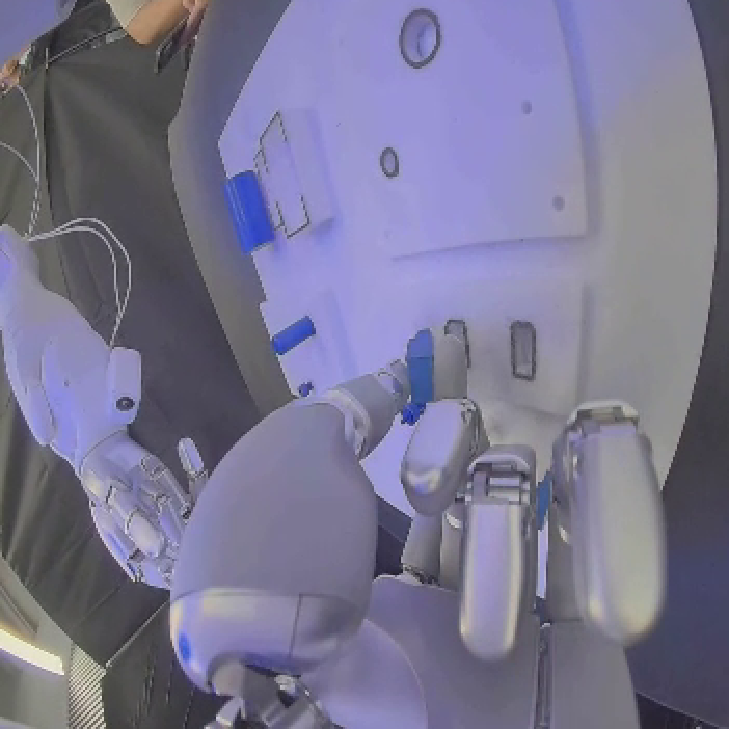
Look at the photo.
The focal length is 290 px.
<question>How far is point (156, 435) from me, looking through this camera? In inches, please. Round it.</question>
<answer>37 in</answer>
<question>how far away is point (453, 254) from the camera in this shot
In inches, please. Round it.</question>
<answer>5 in</answer>
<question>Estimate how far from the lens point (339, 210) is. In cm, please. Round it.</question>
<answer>18 cm</answer>
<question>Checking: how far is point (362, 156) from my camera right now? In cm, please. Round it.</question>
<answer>15 cm</answer>
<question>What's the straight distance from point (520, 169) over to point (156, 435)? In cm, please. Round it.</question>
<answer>126 cm</answer>
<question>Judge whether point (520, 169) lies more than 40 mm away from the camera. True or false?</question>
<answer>True</answer>
